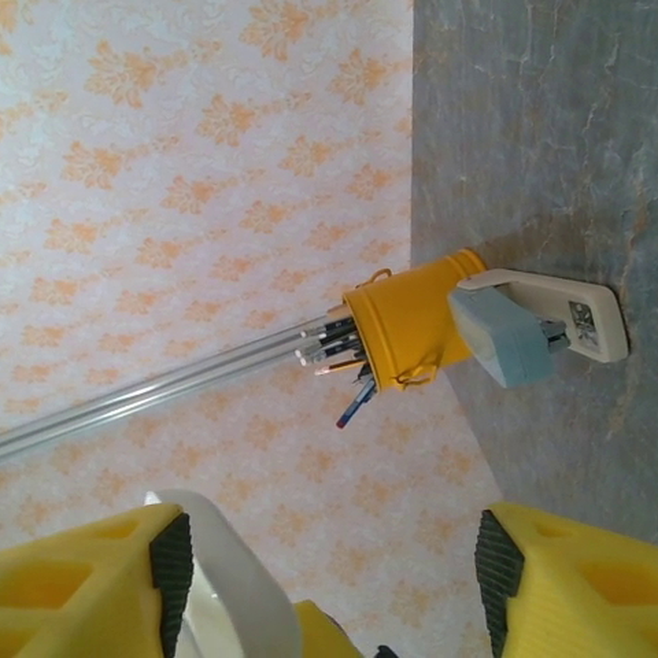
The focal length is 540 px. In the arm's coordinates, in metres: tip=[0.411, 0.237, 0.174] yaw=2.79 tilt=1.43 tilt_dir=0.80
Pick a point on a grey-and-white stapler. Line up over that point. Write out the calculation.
Grey-and-white stapler: pixel (532, 322)
Spot straight below the gripper: right of the image
Gap right in the image ~ 0.000 m
Gap up in the image ~ -0.180 m
Image right, in the arm's axes = (cos(yaw), sin(yaw)) = (cos(2.79), sin(2.79)) = (-0.939, 0.344)
Image up, in the arm's axes = (-sin(yaw), cos(yaw)) = (-0.344, -0.939)
Move = gap right * image right + gap up * image up = 0.000 * (-0.939, 0.344) + (-0.180) * (-0.344, -0.939) = (0.062, 0.169) m
New position = tip + move = (0.411, 0.237) + (0.062, 0.169) = (0.473, 0.406) m
Length of the move = sqrt(0.062**2 + 0.169**2) = 0.180 m
Lined up before moving (within 0.02 m)? 0.180 >= 0.02, so no
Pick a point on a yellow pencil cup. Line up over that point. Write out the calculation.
Yellow pencil cup: pixel (409, 322)
Spot straight below the gripper: right of the image
Gap right in the image ~ -0.012 m
Gap up in the image ~ -0.333 m
Image right, in the arm's axes = (cos(yaw), sin(yaw)) = (cos(2.79), sin(2.79)) = (-0.939, 0.344)
Image up, in the arm's axes = (-sin(yaw), cos(yaw)) = (-0.344, -0.939)
Move = gap right * image right + gap up * image up = -0.012 * (-0.939, 0.344) + (-0.333) * (-0.344, -0.939) = (0.126, 0.309) m
New position = tip + move = (0.411, 0.237) + (0.126, 0.309) = (0.537, 0.546) m
Length of the move = sqrt(0.126**2 + 0.309**2) = 0.334 m
Lined up before moving (within 0.02 m)? 0.334 >= 0.02, so no
